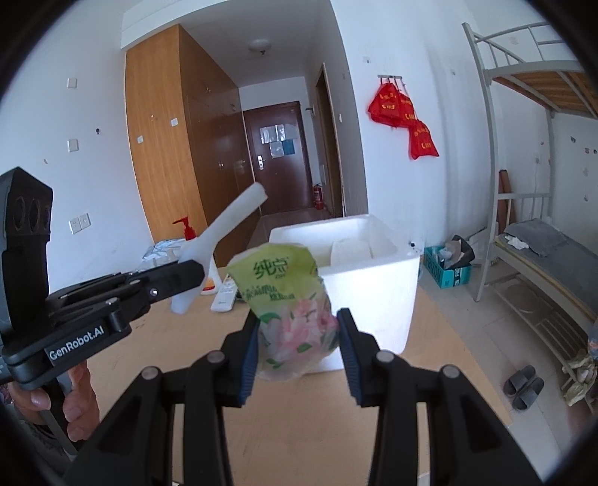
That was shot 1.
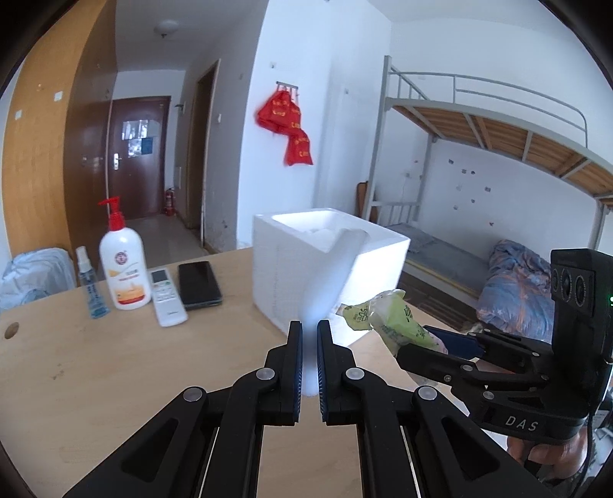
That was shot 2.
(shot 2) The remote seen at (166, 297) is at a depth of 0.36 metres.
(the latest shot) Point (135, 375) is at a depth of 0.23 metres.
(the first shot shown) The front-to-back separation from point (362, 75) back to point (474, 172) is 0.29 metres.
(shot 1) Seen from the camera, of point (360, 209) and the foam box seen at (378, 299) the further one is point (360, 209).
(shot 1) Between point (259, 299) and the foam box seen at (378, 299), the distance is 0.17 metres.
